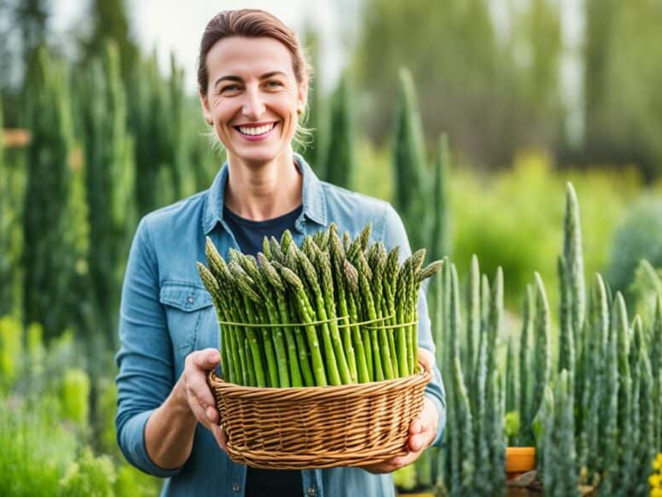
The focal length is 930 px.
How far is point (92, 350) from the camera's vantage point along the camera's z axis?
6.37 meters

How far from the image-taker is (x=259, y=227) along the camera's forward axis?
7.75ft

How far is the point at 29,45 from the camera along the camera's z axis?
20230 mm

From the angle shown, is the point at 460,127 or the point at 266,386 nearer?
the point at 266,386

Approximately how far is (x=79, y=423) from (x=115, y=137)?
78.4 inches

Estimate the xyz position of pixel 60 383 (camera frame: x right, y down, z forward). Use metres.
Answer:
(-1.61, 0.80, 5.53)

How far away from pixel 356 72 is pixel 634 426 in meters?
23.7

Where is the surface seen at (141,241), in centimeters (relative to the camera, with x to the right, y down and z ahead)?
(-48, -2, 234)

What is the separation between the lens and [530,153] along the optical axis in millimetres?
26298

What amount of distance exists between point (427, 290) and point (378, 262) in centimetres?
266

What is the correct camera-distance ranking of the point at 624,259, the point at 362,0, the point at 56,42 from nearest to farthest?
the point at 624,259 → the point at 56,42 → the point at 362,0

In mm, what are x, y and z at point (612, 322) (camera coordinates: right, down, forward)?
(983, 258, 3222)

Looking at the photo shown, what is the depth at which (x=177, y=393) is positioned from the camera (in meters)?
2.04

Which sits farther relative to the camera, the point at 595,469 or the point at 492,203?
the point at 492,203

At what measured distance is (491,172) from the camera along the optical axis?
29165mm

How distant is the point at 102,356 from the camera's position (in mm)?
6303

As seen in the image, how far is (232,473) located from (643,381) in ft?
5.40

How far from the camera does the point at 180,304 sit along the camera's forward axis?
2.28 m

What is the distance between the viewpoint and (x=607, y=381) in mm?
3249

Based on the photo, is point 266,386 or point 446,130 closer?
point 266,386

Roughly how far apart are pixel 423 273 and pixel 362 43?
83.5 ft

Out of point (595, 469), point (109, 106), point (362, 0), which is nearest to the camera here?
point (595, 469)

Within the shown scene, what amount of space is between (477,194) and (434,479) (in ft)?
35.0
